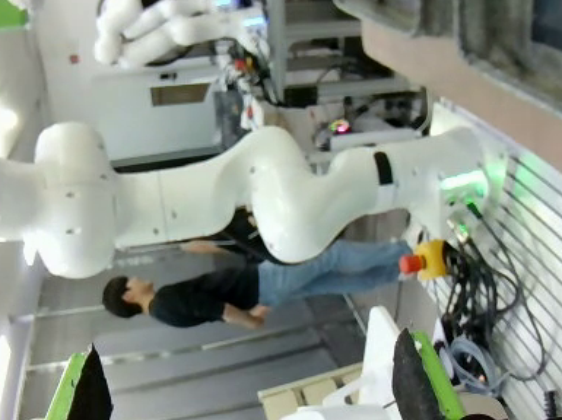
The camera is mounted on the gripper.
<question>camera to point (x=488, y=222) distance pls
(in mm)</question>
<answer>Point (x=488, y=222) sits about 861 mm away.</answer>
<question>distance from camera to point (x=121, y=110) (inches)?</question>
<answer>Around 206.2 in.</answer>
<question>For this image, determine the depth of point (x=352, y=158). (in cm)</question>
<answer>The camera is 83.8 cm from point (x=352, y=158).</answer>
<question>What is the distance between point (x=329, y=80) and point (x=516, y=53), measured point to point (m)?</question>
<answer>~1.959 m</answer>
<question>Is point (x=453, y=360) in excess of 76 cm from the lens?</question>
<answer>Yep.</answer>
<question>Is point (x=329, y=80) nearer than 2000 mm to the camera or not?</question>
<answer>Nope.</answer>
